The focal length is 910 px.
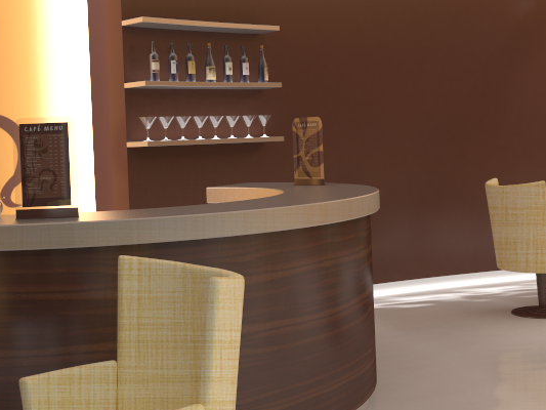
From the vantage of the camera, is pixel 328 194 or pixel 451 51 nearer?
pixel 328 194

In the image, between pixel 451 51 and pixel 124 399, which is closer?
pixel 124 399

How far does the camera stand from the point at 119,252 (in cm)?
361

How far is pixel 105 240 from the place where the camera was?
3.54 m

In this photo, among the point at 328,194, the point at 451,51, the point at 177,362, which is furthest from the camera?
the point at 451,51

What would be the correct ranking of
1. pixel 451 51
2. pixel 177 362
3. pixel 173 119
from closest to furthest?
pixel 177 362 < pixel 173 119 < pixel 451 51

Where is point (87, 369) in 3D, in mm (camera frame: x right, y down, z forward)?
(-599, 530, 3002)

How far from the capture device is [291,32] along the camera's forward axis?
7.42m

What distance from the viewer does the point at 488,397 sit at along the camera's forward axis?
15.7ft

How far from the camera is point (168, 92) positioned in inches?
266

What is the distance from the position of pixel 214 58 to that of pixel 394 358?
2.74 metres

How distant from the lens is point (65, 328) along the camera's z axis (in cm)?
360

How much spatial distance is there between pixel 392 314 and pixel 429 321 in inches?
15.9

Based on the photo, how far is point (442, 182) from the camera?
321 inches

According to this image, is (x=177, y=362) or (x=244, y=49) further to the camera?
(x=244, y=49)

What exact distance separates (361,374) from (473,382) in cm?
94

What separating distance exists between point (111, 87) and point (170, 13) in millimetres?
719

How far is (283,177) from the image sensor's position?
293 inches

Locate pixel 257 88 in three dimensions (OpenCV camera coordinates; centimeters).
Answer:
(-12, -92, 717)

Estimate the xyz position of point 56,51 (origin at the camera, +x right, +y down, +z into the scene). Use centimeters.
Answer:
(-165, -117, 695)

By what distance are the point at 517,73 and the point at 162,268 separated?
6.10 m

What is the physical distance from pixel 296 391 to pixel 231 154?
338 cm

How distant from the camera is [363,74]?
7775mm
